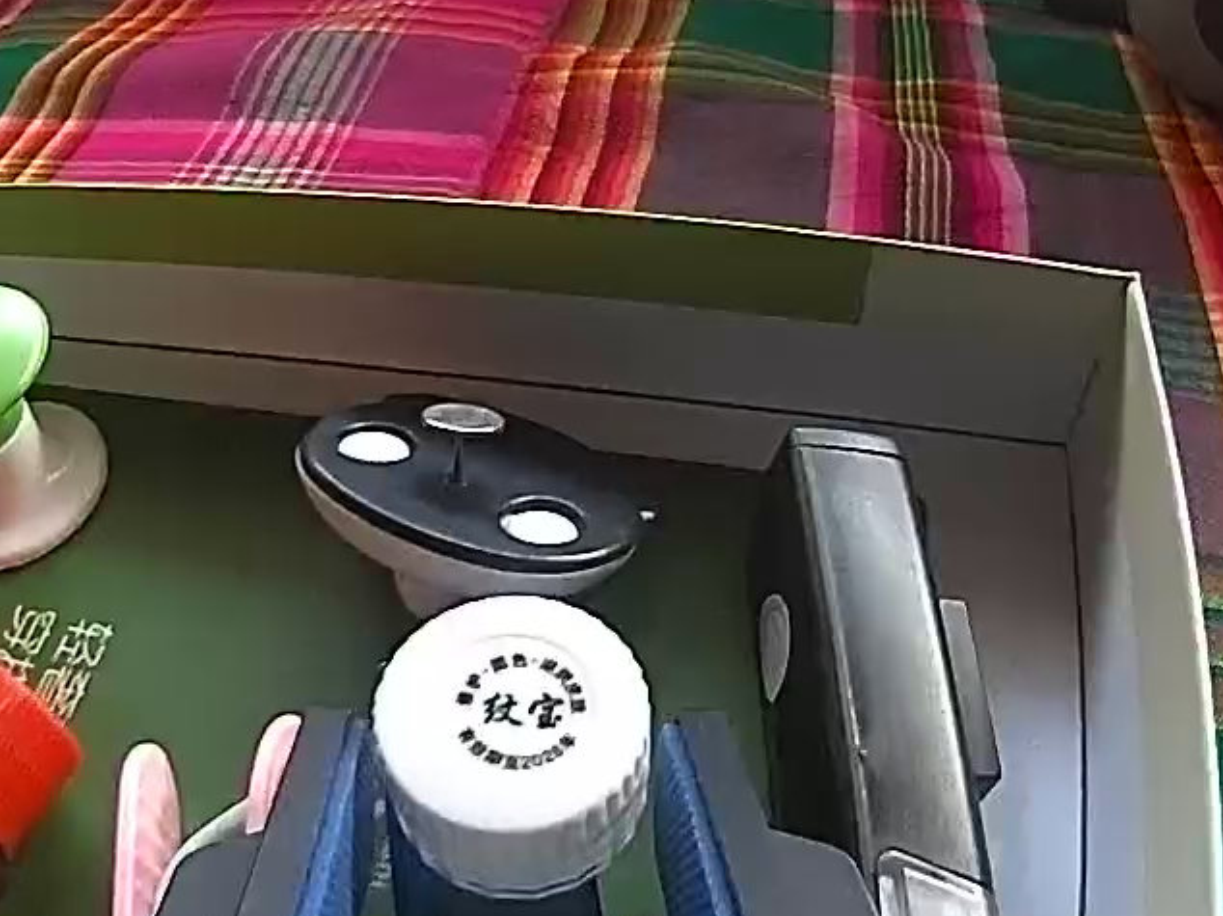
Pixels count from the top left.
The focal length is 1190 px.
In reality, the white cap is 2.6 centimetres wide.
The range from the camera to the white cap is 11.3 centimetres.
